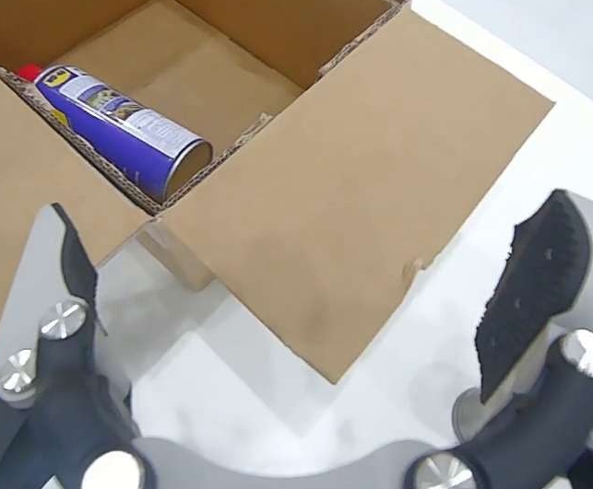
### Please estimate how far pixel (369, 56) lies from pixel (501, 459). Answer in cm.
26.0

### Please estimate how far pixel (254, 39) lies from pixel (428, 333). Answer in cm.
33.4

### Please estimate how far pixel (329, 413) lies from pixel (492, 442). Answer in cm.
30.4

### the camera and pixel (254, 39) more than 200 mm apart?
Yep

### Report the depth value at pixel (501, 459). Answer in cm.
6.7

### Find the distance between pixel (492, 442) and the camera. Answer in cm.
6.9

